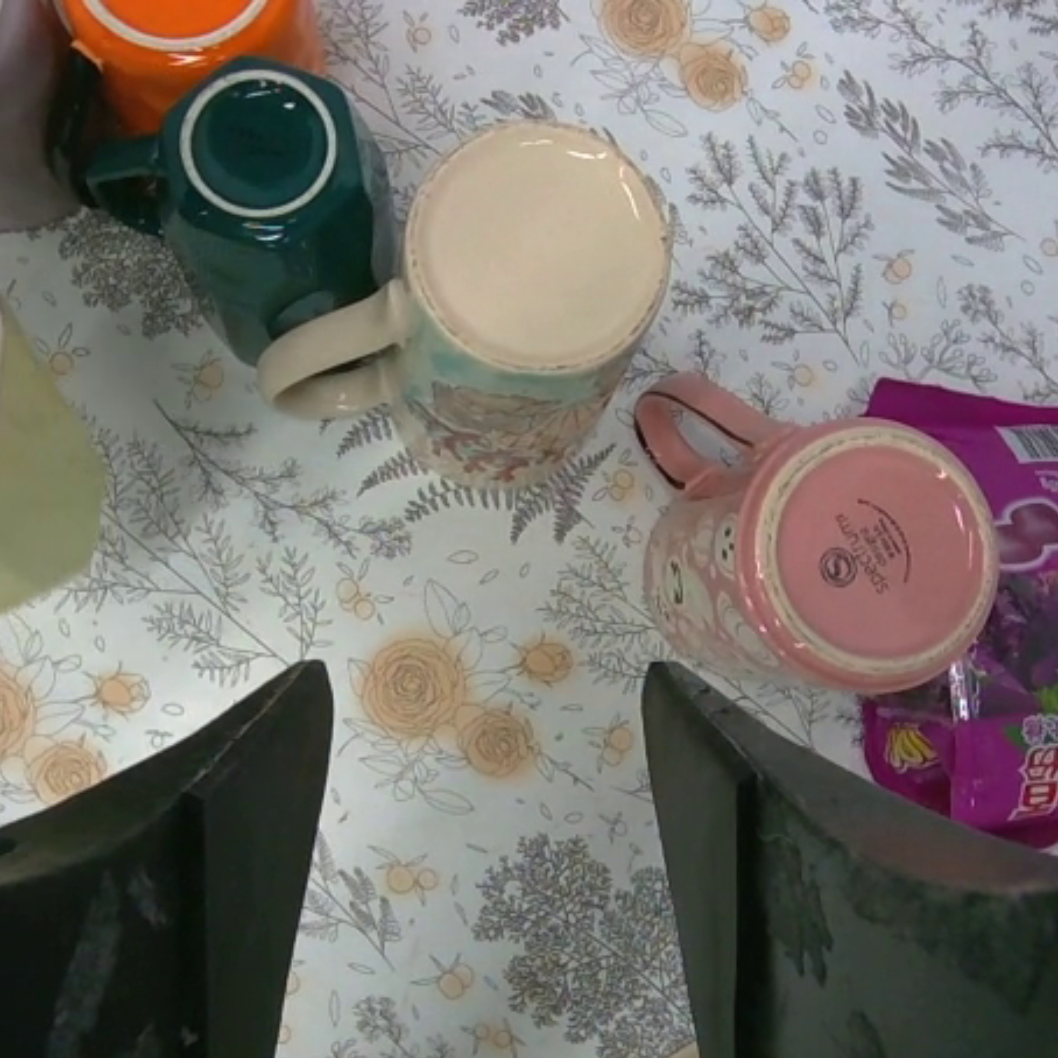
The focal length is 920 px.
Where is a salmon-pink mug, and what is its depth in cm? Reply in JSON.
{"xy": [826, 560], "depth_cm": 27.7}
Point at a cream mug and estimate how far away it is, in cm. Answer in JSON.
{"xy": [506, 332], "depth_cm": 24.8}
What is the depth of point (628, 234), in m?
0.252
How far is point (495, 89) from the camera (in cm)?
39.7
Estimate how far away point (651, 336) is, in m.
0.396
